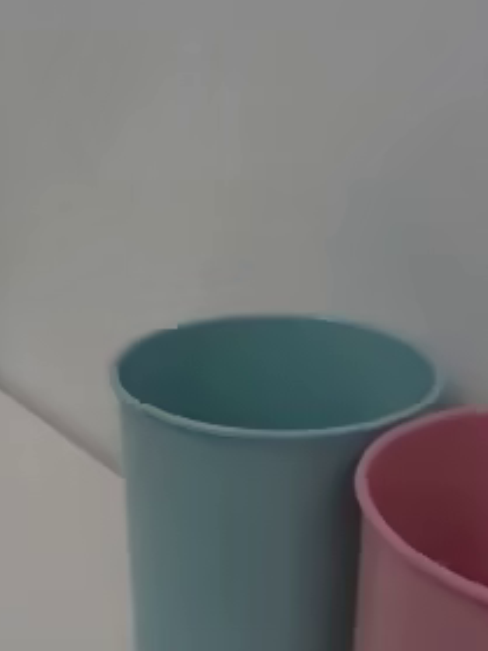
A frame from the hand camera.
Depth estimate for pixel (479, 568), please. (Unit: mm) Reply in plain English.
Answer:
I'd say 433 mm.
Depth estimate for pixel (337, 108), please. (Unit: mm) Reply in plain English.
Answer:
I'd say 537 mm.
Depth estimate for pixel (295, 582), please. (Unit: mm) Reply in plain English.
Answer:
I'd say 416 mm.
